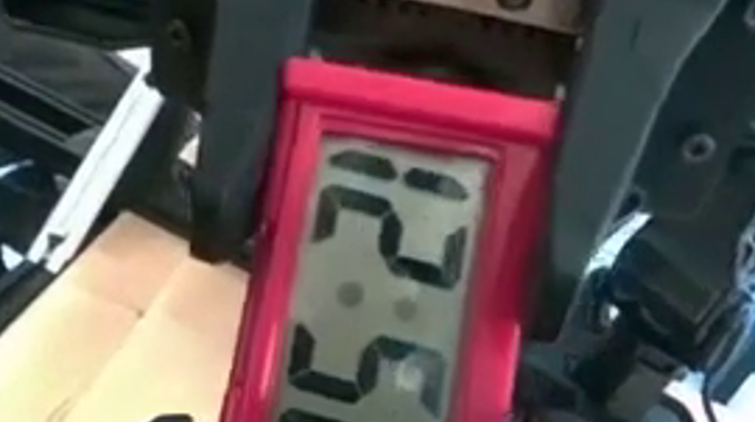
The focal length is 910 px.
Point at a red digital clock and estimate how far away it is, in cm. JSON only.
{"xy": [367, 333], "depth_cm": 10.5}
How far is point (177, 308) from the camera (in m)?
0.54
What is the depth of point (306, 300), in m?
0.10
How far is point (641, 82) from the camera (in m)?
0.12
